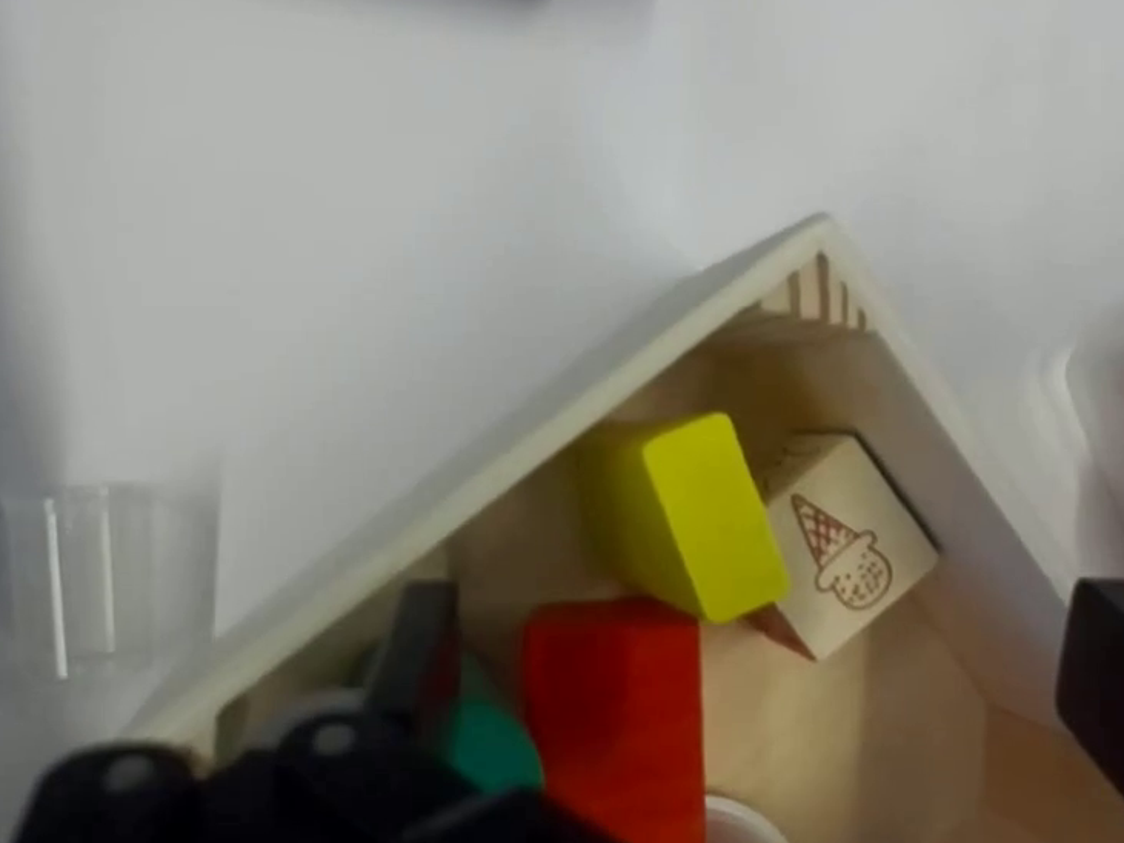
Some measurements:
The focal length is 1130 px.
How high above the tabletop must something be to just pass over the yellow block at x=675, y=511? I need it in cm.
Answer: 6.0 cm.
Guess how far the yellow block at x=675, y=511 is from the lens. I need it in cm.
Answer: 17.2 cm.
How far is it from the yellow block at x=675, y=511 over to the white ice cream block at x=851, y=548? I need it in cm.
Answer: 5.0 cm.
